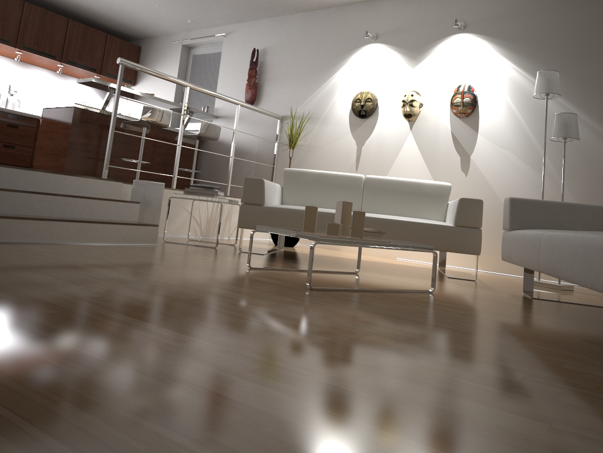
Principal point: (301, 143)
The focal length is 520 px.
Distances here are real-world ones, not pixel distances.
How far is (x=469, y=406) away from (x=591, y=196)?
3861 millimetres

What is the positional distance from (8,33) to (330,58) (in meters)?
4.08

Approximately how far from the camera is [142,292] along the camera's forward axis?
1.87m

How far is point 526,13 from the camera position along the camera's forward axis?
190 inches

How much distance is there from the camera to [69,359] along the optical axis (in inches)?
41.0

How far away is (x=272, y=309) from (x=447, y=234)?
216 centimetres

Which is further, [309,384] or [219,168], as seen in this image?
[219,168]

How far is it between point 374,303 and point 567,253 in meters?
0.79

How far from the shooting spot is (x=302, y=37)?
6.32 meters

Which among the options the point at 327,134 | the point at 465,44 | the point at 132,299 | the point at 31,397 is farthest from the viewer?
the point at 327,134

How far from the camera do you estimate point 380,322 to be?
177cm

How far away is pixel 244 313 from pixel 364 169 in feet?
12.9

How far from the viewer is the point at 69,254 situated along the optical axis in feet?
8.94

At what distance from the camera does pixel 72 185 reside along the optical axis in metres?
3.79

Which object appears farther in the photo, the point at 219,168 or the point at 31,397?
the point at 219,168

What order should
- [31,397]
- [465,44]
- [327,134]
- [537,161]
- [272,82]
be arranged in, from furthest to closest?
[272,82], [327,134], [465,44], [537,161], [31,397]

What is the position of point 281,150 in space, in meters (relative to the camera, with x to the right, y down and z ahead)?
(-0.24, 0.08, 6.21)

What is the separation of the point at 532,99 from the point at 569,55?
484 millimetres

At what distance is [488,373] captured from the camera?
1273 millimetres

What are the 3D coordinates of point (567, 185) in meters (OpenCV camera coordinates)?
(2.27, 0.35, 4.39)

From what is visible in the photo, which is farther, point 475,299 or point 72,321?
point 475,299

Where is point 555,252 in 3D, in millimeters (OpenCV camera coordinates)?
(1065, 453, 2161)

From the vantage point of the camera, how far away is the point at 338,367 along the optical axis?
3.89 ft
